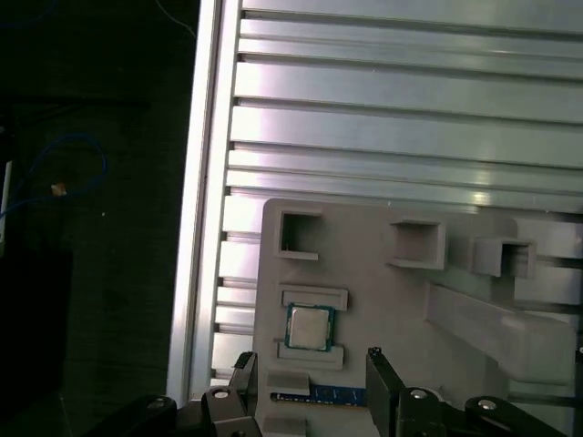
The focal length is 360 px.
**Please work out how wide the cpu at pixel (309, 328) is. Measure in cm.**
Approximately 3.8 cm.

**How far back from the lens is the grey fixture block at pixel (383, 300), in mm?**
Approximately 305 mm.

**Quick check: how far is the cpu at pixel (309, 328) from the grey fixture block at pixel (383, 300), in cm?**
Approximately 6.8 cm.

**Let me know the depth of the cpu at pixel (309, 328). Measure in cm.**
Approximately 29.1 cm.

